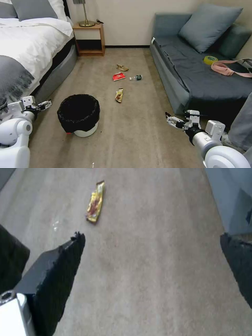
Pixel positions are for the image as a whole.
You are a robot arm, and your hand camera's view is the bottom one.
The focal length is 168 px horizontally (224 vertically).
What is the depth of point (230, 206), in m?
0.521
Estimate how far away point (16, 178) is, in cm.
109.1
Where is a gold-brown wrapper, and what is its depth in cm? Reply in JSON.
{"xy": [95, 201], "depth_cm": 80.9}
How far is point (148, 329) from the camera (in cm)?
50.1
